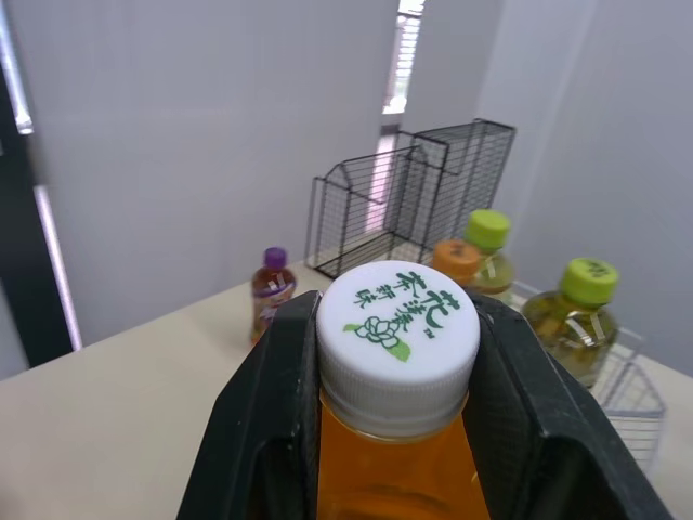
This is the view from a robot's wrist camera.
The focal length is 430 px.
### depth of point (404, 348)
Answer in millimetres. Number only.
75

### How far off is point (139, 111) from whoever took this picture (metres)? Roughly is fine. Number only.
0.65

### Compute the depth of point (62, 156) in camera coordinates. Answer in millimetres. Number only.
608

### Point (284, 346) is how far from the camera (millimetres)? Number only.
71

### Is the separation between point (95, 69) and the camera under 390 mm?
No.

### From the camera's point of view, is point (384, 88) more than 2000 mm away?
No.

